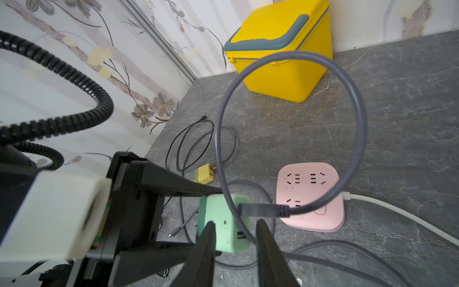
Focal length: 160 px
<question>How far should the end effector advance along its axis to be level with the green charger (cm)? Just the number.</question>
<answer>1.1</answer>
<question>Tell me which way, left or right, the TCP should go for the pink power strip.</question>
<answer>right</answer>
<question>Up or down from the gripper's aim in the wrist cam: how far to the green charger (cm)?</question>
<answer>2.7 down</answer>
